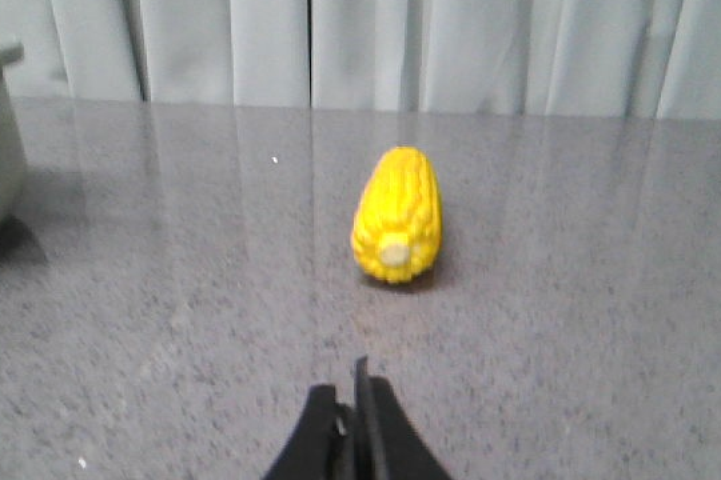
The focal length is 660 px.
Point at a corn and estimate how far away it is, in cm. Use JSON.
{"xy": [398, 215], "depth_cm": 35.7}
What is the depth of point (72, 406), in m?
0.277
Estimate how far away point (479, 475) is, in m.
0.244
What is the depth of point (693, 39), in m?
0.698
